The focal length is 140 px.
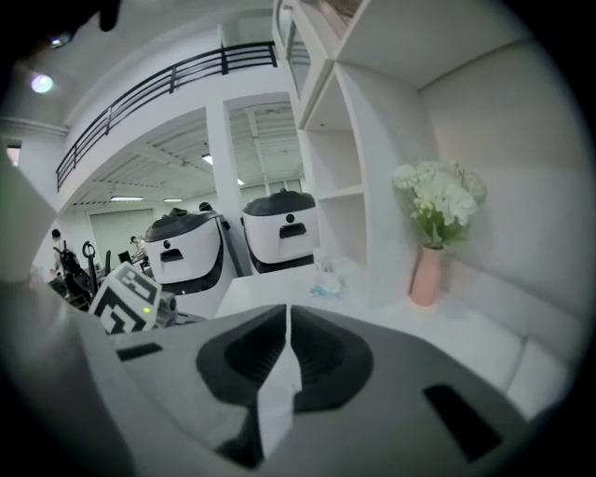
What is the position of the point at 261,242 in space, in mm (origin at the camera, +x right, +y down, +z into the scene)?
(-179, 35, 823)

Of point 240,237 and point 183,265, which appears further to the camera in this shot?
point 240,237

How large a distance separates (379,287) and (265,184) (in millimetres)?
3521

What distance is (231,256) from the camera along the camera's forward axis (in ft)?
3.994

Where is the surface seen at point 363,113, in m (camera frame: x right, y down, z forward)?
(0.122, -0.208, 0.175)

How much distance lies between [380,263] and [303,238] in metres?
0.632

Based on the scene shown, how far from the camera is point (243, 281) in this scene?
484 mm

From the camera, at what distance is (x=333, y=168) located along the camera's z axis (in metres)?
0.447

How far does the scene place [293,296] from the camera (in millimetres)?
362

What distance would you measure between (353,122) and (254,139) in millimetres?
2844

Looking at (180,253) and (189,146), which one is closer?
(180,253)

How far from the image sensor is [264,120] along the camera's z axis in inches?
76.03

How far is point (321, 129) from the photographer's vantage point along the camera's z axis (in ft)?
1.340

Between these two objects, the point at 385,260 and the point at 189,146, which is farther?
the point at 189,146

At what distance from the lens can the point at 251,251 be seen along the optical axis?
892mm

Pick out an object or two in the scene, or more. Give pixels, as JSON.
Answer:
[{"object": "wet wipe", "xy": [275, 400]}]

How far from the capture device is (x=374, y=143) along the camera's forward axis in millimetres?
189

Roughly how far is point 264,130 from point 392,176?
2.835m
